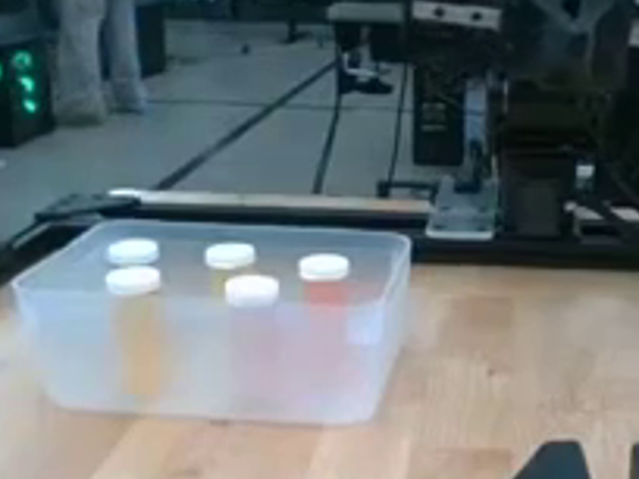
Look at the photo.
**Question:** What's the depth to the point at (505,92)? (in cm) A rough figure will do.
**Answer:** 70 cm

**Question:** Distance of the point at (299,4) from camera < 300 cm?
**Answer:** No

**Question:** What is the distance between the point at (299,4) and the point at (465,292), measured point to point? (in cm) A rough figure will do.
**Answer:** 441 cm

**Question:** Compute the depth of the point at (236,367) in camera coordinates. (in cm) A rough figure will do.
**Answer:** 51 cm

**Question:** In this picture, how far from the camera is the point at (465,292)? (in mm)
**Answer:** 687 mm

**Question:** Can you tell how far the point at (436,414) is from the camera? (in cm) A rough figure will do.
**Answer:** 52 cm

